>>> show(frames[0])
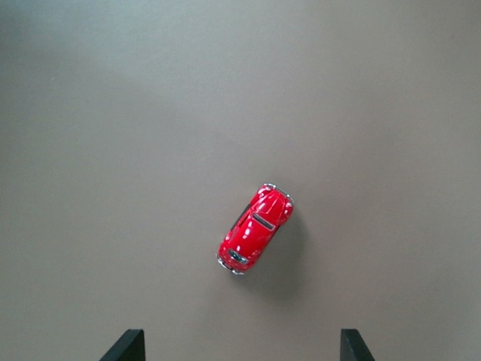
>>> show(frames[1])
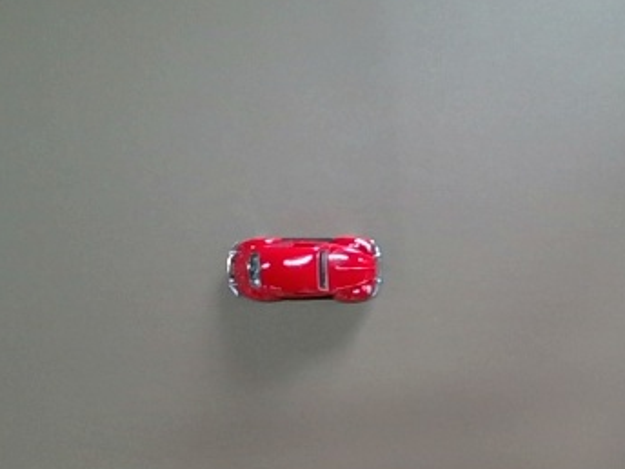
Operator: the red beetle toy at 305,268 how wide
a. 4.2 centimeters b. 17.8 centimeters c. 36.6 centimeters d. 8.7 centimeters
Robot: a
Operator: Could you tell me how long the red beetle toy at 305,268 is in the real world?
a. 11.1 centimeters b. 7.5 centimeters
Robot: a
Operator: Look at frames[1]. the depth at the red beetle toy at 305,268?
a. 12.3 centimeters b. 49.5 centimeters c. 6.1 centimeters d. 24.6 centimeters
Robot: b
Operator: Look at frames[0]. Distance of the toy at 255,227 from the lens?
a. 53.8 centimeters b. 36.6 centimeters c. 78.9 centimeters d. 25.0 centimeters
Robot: b
